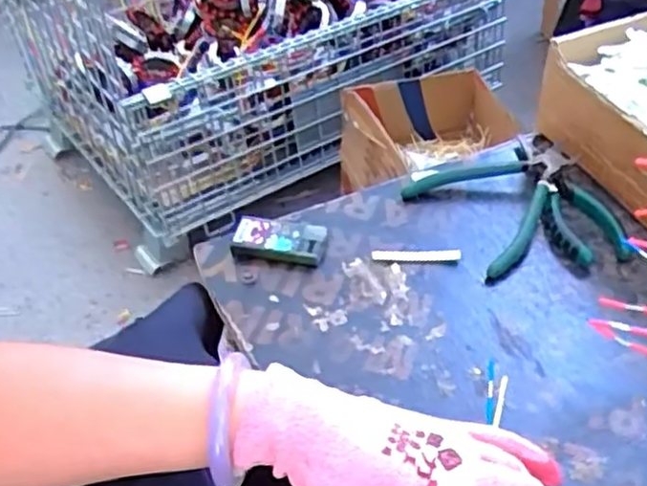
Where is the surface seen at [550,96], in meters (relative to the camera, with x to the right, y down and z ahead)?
(0.200, -0.130, 0.610)

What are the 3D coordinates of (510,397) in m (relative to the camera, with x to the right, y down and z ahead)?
(0.121, 0.100, 0.446)

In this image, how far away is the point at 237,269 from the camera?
54.6 centimetres

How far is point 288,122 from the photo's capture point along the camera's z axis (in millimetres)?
1277

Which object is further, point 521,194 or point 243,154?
point 243,154

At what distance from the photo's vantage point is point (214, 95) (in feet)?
3.923

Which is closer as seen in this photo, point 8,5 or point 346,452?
point 346,452

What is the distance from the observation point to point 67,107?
154.6 cm

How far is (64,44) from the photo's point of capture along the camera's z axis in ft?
4.513

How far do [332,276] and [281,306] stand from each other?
0.045 metres

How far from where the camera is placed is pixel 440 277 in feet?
1.736

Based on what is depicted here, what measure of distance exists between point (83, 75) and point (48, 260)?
1.173 feet

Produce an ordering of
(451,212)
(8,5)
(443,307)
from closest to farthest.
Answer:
(443,307) < (451,212) < (8,5)

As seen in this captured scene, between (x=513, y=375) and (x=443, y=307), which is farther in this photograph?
(x=443, y=307)

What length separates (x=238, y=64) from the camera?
3.954ft

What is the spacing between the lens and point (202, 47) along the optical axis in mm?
1378

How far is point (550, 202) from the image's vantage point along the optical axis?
21.83 inches

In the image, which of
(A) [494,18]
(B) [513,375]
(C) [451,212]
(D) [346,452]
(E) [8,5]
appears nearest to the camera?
(D) [346,452]

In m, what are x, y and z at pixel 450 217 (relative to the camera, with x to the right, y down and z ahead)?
(0.104, -0.021, 0.573)

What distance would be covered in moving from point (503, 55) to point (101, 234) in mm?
942

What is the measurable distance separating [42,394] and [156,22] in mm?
1387

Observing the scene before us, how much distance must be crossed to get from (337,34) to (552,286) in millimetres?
860
